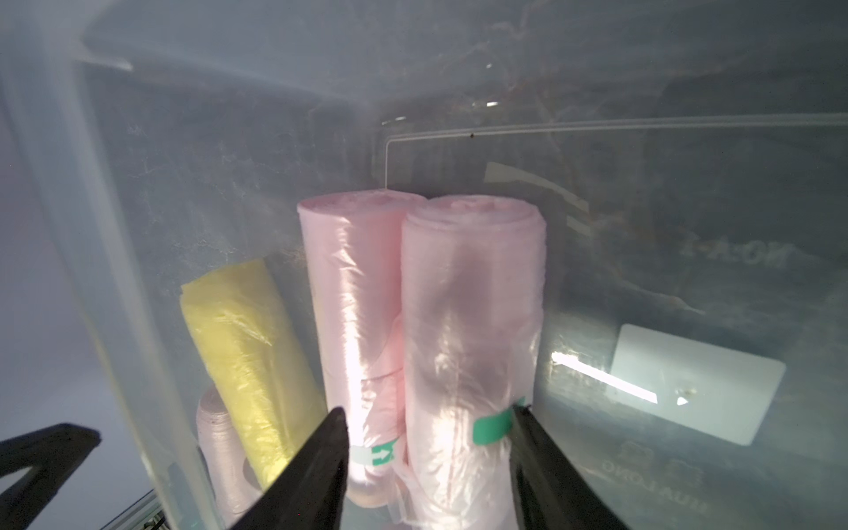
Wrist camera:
Question: If the yellow roll seen at (234, 310) and the pink cylindrical plastic trash-bag roll seen at (452, 339) exchange spots in this image, where does the pink cylindrical plastic trash-bag roll seen at (452, 339) sit relative to the yellow roll seen at (234, 310), left or right?
Answer: left

Question: To swap the pink cylindrical plastic trash-bag roll seen at (452, 339) and the yellow roll seen at (234, 310), which way should someone at the camera slide the pink cylindrical plastic trash-bag roll seen at (452, 339), right or left?
Answer: left

Question: A robot ignoring depth compares the image sizes of the pink cylindrical plastic trash-bag roll seen at (452, 339) and the yellow roll seen at (234, 310). Would it underestimate or overestimate the true size of the pink cylindrical plastic trash-bag roll seen at (452, 339) relative to the yellow roll seen at (234, 310)?
Answer: overestimate

